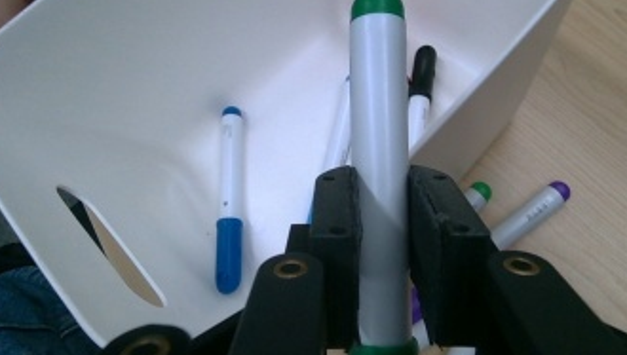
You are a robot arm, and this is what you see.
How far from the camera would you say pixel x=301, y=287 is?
7 centimetres
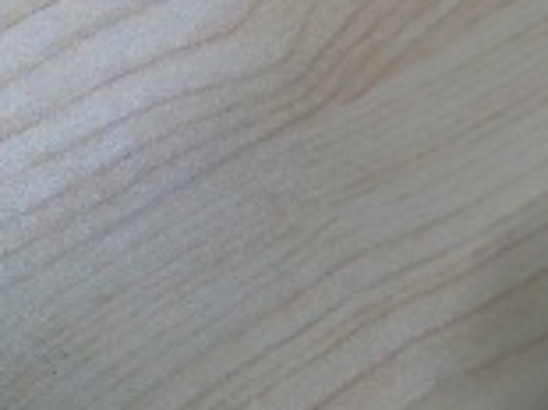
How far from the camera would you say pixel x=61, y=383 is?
9 centimetres
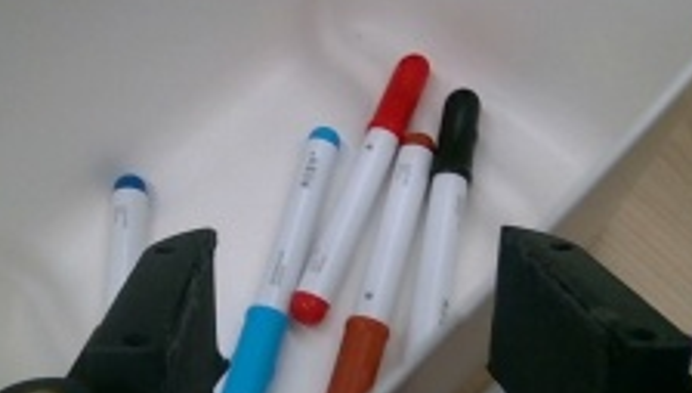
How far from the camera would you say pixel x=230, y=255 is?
28 centimetres
